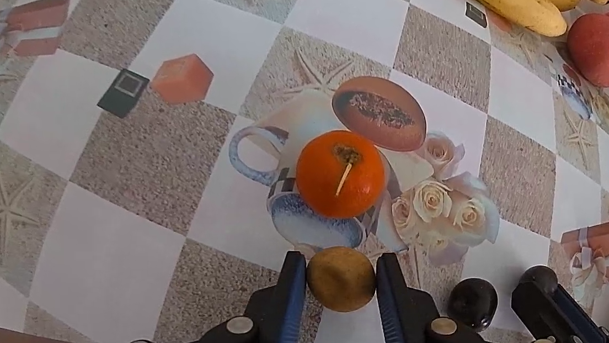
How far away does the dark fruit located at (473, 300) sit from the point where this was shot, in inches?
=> About 5.5 inches
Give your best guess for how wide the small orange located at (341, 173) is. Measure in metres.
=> About 0.036 metres
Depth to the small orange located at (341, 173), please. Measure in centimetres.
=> About 12.6 centimetres
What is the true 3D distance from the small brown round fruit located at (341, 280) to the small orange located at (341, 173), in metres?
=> About 0.039 metres
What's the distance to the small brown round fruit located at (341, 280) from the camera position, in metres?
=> About 0.116 metres
